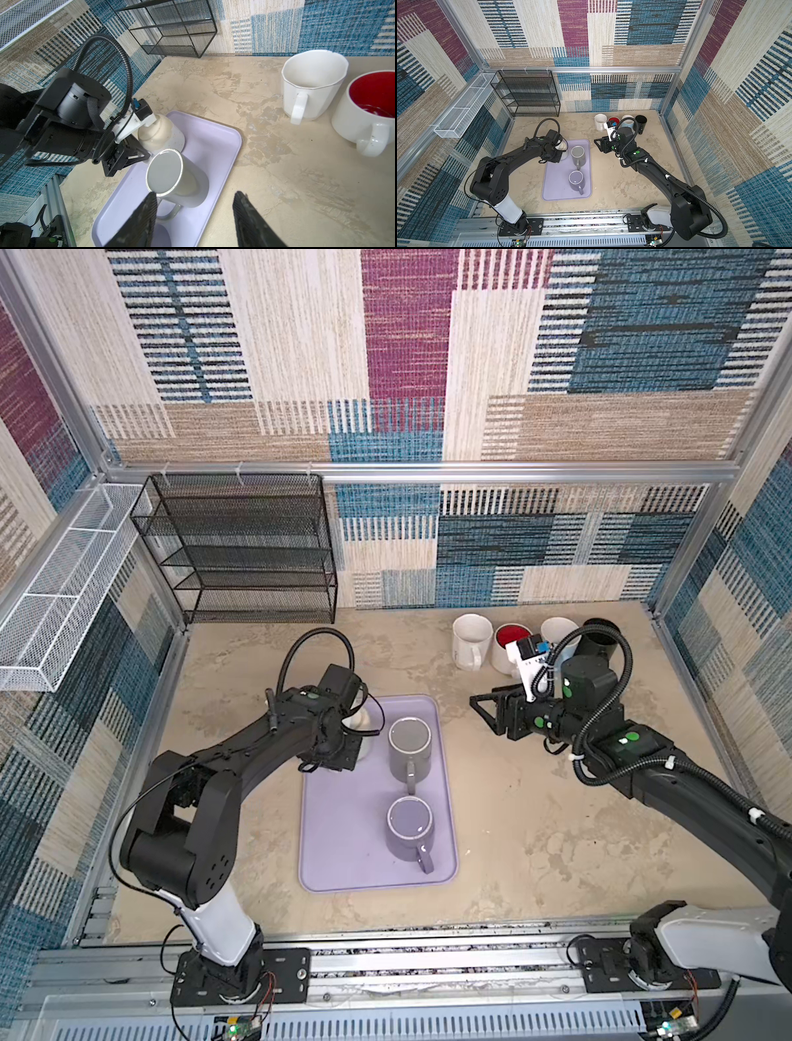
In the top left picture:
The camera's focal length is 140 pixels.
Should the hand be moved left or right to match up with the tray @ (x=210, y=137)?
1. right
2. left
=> 1
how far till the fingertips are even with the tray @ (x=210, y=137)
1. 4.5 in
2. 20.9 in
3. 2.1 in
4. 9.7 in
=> 4
